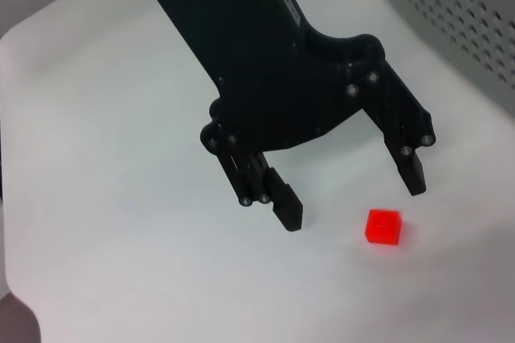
Query: Left or right: in which direction does the small red cube block at column 385, row 223 need to move to be horizontally centred, with the camera kept still?
a: right
b: left
Result: b: left
Query: Would the small red cube block at column 385, row 223 be too wide for fingers opened to 33 mm?
a: Yes
b: No
Result: b: No
